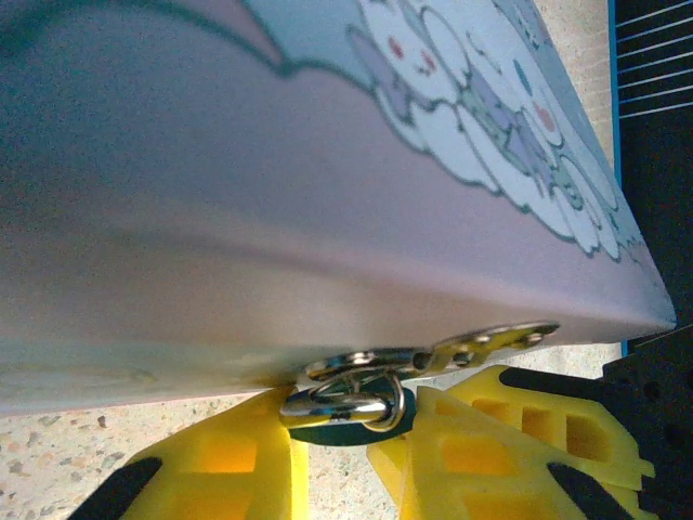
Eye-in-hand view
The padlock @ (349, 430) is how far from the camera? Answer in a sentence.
That's 8.0 centimeters.
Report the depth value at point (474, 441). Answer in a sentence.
It's 6.9 centimeters away.
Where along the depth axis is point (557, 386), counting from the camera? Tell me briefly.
11.5 centimeters, roughly.
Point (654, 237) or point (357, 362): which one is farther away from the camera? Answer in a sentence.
Point (654, 237) is deeper.
